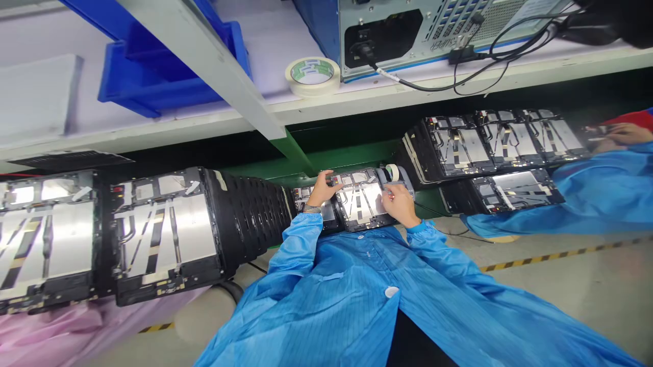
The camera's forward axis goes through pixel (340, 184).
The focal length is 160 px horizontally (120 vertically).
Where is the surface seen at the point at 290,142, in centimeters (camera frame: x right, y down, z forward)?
(-12.0, -13.2, 38.0)

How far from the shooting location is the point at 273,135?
321mm

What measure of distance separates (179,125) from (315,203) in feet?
1.147

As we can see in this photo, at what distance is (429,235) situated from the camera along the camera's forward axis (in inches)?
14.68

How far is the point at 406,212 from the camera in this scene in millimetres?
401

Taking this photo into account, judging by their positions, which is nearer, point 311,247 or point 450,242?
point 311,247

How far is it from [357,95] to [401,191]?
30.9 centimetres

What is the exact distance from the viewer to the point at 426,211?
2.293ft

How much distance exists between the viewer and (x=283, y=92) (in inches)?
12.31

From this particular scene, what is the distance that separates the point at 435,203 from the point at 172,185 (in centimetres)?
83.8

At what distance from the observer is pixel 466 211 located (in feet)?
1.922

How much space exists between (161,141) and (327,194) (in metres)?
0.381

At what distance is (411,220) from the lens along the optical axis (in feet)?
1.297

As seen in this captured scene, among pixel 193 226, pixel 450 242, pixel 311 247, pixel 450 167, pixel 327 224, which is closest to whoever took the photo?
pixel 193 226

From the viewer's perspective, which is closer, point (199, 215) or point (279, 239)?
point (199, 215)

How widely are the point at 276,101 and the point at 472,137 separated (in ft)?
1.734

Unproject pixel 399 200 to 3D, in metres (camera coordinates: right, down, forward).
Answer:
(0.152, 0.054, 0.415)

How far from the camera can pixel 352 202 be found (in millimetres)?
505

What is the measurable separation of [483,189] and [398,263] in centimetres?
44.7

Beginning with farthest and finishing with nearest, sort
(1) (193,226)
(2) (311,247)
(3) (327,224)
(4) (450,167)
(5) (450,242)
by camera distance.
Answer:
(5) (450,242) > (3) (327,224) > (4) (450,167) > (2) (311,247) > (1) (193,226)

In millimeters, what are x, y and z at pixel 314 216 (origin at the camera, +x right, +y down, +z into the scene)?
(-73, 113, 428)

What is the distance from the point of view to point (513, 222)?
0.801 m
